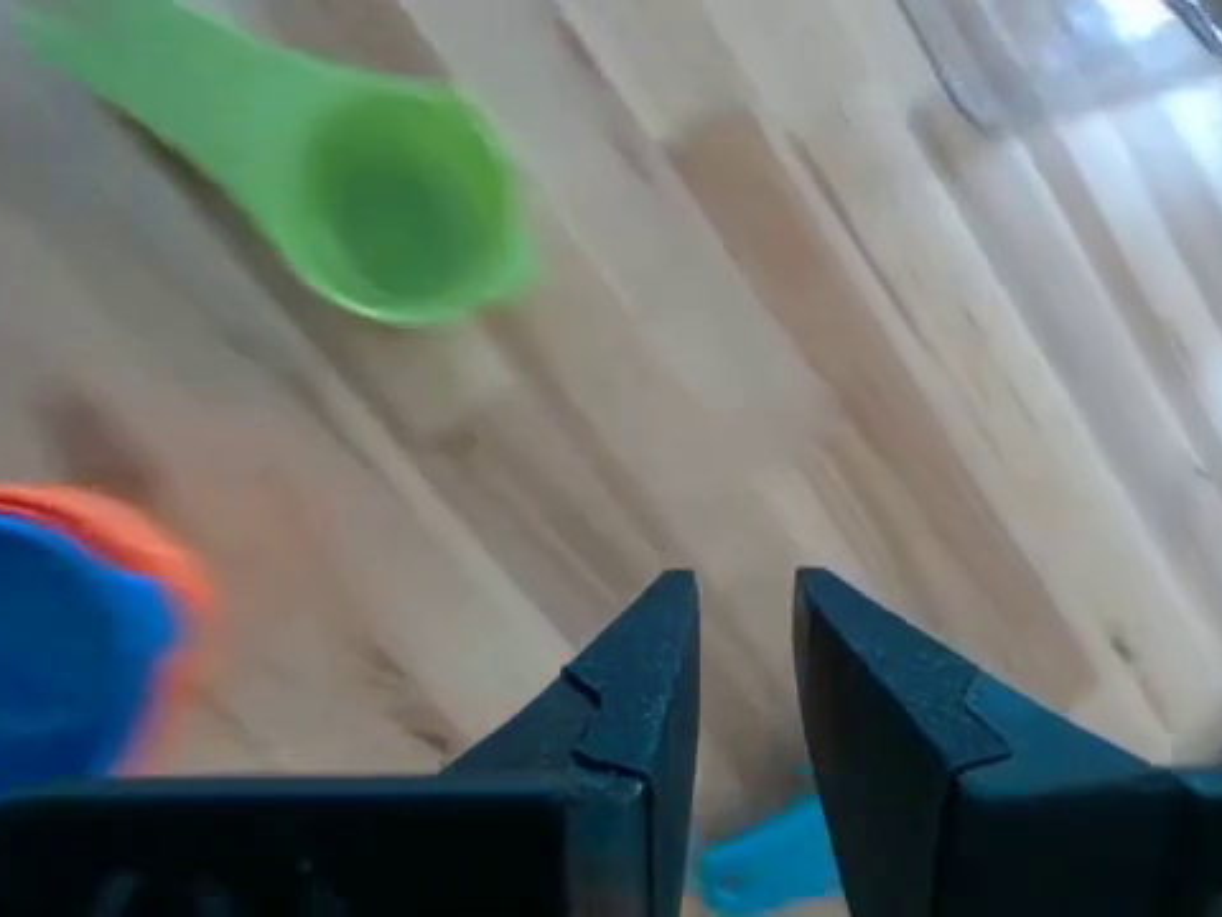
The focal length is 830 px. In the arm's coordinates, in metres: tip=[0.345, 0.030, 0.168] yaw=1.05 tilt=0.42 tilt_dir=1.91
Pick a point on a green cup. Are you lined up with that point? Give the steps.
Green cup: pixel (352, 154)
Where the gripper would land: (558, 492)
Error right in the image ~ -0.063 m
Error up in the image ~ 0.102 m
Image right, in the arm's axes = (cos(yaw), sin(yaw)) = (cos(1.05), sin(1.05)) = (0.498, 0.867)
Image up, in the arm's axes = (-sin(yaw), cos(yaw)) = (-0.867, 0.498)
Move = error right * image right + error up * image up = -0.063 * (0.498, 0.867) + 0.102 * (-0.867, 0.498) = (-0.120, -0.004) m
New position = tip + move = (0.345, 0.030) + (-0.120, -0.004) = (0.225, 0.026) m
Length of the move = sqrt((-0.120)**2 + (-0.004)**2) = 0.120 m
Lined up (within 0.02 m)? 0.120 >= 0.02, so no
